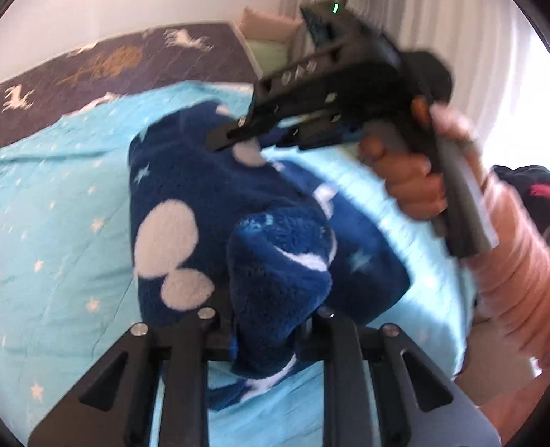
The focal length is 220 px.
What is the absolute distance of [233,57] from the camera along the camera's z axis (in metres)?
0.895

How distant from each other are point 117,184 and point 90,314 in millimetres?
244

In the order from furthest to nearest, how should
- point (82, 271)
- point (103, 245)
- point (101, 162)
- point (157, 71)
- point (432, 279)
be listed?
1. point (157, 71)
2. point (101, 162)
3. point (432, 279)
4. point (103, 245)
5. point (82, 271)

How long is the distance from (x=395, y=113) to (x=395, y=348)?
136mm

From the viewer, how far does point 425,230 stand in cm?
40.3

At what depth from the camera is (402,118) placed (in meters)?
0.119

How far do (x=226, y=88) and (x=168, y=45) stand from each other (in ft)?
1.433

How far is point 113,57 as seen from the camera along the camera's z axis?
597mm

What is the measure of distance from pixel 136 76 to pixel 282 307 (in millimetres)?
1077

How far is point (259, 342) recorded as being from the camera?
0.247 ft

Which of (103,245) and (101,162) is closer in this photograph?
(103,245)

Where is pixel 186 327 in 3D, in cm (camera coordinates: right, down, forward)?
(-3.1, 3.7, 6.8)

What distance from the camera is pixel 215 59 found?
2.781ft

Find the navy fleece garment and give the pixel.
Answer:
(188,190)

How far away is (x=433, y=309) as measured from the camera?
10.25 inches

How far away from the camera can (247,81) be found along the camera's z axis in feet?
3.032

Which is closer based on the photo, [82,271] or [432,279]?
[82,271]

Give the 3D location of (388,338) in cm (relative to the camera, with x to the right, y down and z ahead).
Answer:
(4.1, 4.1, 6.4)

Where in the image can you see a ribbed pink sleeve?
(518, 276)
